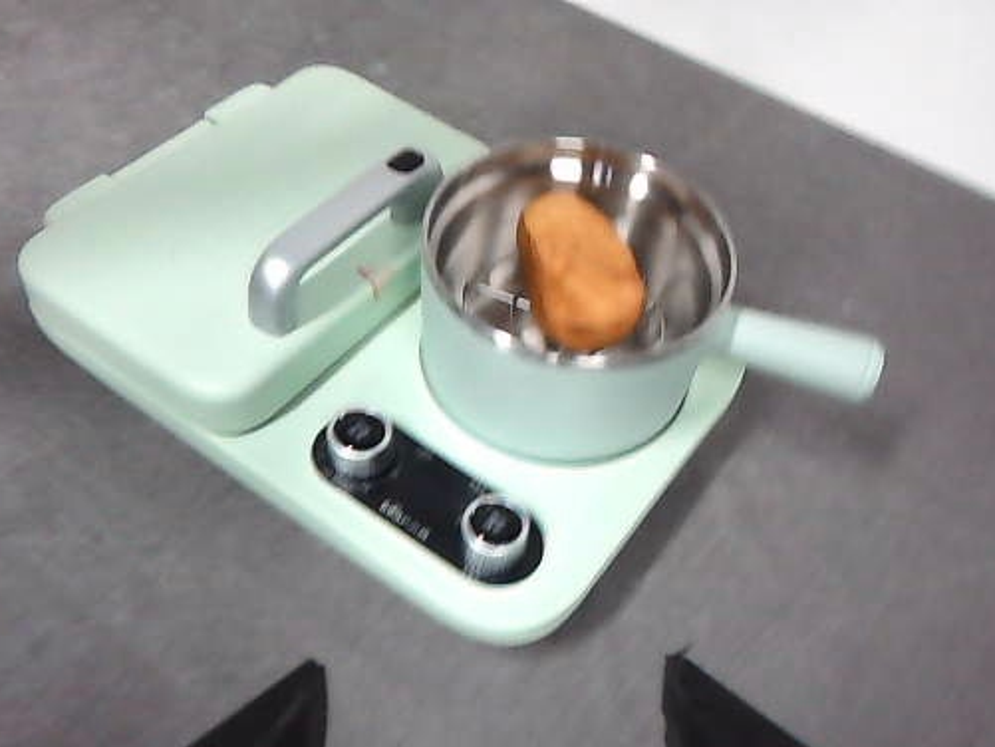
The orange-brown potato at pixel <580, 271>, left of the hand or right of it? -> Right.
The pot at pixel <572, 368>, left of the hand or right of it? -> Right.
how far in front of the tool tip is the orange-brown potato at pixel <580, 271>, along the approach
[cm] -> Approximately 33.7 centimetres.
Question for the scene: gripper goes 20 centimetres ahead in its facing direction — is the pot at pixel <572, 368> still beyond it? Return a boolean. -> True
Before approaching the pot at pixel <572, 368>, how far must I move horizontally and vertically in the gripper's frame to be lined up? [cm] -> Right: 3.6 centimetres; down: 2.9 centimetres.
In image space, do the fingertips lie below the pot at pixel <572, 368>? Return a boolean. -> True.
